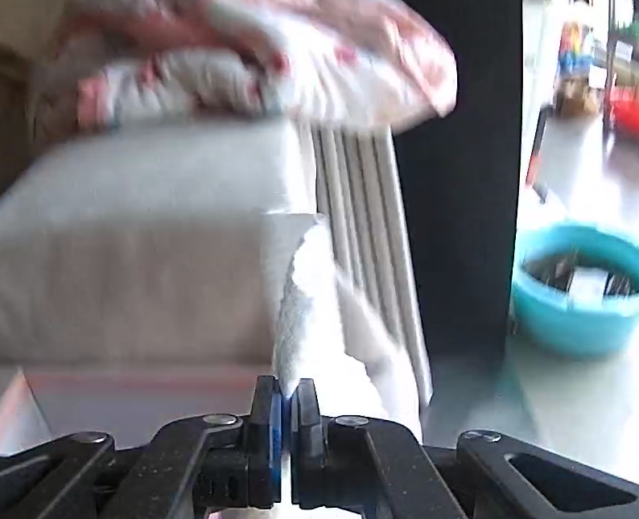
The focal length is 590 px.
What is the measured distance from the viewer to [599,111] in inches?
100.63

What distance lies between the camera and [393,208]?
0.86 meters

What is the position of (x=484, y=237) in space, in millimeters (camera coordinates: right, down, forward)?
(296, -38, 1053)

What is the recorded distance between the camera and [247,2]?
20.24 inches

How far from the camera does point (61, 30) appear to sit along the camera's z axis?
2.071 ft

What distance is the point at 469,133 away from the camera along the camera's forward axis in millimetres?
952

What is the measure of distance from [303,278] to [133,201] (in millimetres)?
270

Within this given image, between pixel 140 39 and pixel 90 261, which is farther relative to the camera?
pixel 140 39

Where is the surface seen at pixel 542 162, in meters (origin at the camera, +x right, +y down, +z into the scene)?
(0.833, -0.355, 2.119)

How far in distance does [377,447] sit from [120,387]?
27.8 cm

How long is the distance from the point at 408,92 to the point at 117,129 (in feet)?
0.93

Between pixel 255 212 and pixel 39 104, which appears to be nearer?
pixel 255 212

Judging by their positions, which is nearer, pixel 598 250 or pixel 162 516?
pixel 162 516

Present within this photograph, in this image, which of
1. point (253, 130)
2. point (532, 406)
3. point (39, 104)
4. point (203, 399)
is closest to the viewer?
point (203, 399)

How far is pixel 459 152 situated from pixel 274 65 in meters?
0.54

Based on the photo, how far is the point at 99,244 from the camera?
386mm

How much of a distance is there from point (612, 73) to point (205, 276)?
2673mm

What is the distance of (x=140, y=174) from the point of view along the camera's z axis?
42.7 cm

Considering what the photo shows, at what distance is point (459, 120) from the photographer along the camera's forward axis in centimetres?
93.6

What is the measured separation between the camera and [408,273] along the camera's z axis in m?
0.90

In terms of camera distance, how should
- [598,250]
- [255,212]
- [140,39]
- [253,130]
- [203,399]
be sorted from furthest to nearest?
[598,250], [140,39], [253,130], [255,212], [203,399]

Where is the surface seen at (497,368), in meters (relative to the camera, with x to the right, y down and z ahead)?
(0.371, 0.225, 1.197)

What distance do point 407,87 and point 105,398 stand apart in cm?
41.1
